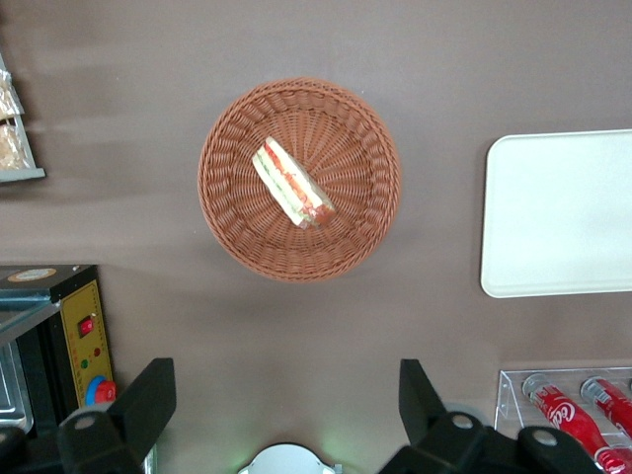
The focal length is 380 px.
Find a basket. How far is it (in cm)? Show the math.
Position in the image: (237, 238)
Edges: (197, 180), (400, 180)
Apparent size = 400 - 197 = 203 px
True size ≈ 29.2 cm
Distance = focal length × true size / apparent size = 380 × 29.2 / 203 = 54.7 cm
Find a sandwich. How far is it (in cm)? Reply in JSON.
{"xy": [292, 185], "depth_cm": 50.6}
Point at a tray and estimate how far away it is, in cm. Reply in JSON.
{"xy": [552, 212], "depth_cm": 61.8}
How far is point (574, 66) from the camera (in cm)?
56.9
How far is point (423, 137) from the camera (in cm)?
59.1
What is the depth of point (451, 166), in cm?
60.2
